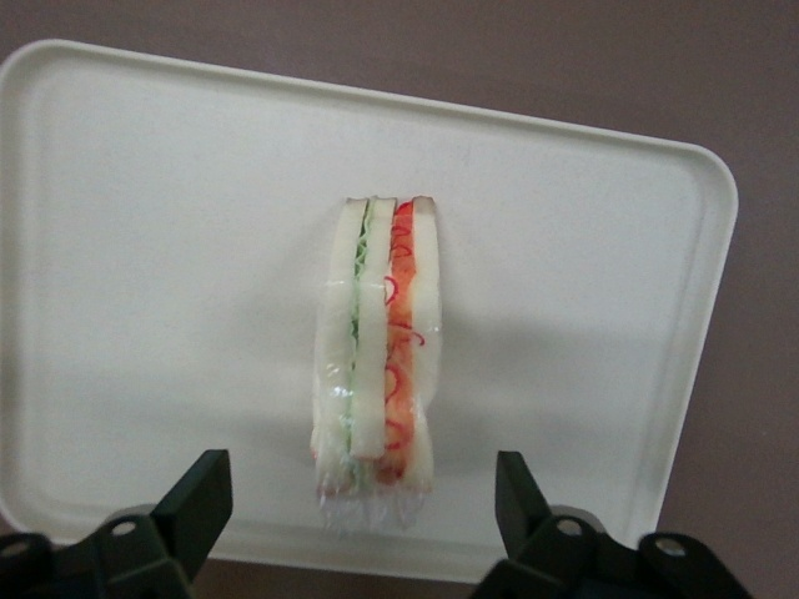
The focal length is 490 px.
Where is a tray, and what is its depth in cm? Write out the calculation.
Position in the image: (151, 248)
Opposite edges: (298, 566), (376, 92)
Size in pixels = √((376 - 298)² + (566 - 92)²) = 480 px
Physical size ≈ 27.2 cm
Distance from the camera = focal length × physical size / size in pixels = 490 × 27.2 / 480 = 27.8 cm
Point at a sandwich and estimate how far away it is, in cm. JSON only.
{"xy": [376, 337], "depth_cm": 18.5}
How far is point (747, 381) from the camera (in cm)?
28.1
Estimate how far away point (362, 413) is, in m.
0.183
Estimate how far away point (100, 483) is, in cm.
27.4
